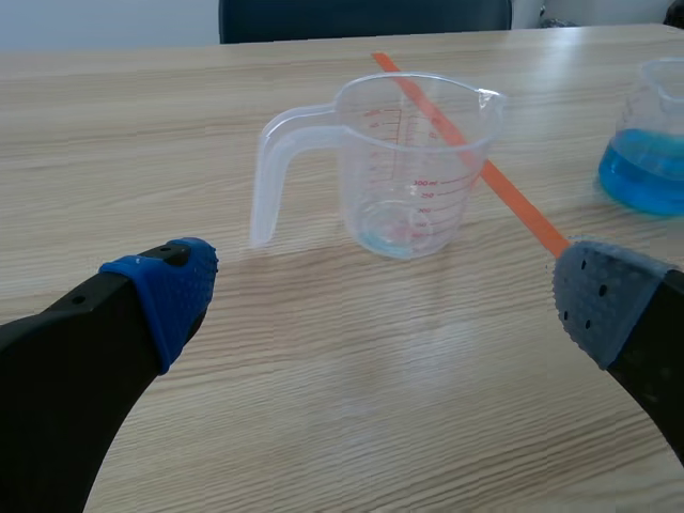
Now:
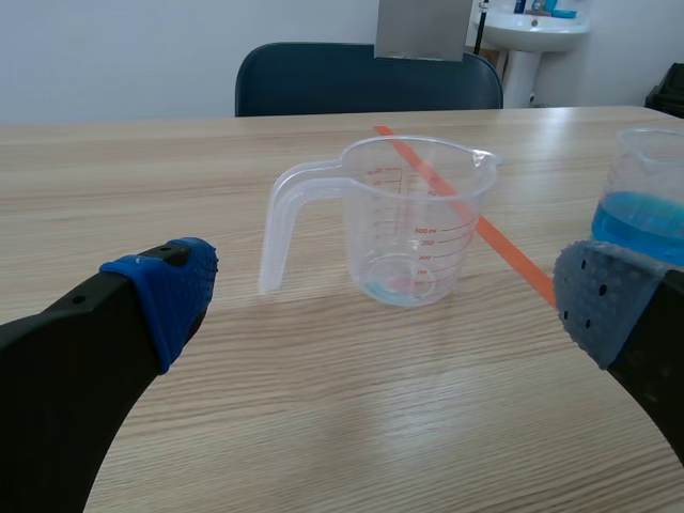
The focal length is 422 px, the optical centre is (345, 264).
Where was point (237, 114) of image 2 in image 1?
[223, 41]
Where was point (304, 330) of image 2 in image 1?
[299, 285]
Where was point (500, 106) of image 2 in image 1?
[509, 26]
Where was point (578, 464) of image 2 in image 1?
[570, 417]
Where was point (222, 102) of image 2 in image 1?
[205, 25]
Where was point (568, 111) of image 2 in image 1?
[581, 32]
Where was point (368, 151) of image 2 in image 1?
[363, 90]
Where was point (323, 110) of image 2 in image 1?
[315, 34]
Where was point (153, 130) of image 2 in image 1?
[131, 62]
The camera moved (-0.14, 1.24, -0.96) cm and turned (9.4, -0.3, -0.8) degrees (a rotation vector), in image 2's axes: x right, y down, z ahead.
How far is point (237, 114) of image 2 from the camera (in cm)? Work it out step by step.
Match in image 1: (223, 41)
Lens distortion: small
With the camera's turn undone = (223, 41) rotated by (-9.4, 0.3, 0.8) degrees = (236, 122)
Parallax in y = 122 − 114 = 8 px, too small to triangulate
Estimated depth ≈ 62.6 cm
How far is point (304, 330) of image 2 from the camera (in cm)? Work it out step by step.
Match in image 1: (299, 285)
Lens distortion: small
With the camera's turn undone = (299, 285) rotated by (-9.4, 0.3, 0.8) degrees = (299, 355)
Parallax in y = 355 − 330 = 25 px
Pixels from centre = 355 − 264 = 91 px
Depth = (focal length × move down − pixels from centre × move ahead) ÷ parallax = (422 × 1.24 − 91 × (-0.96)) ÷ 25 = (523.28 − (-87.36)) ÷ 25 = 610.64 ÷ 25 = 24.4 cm
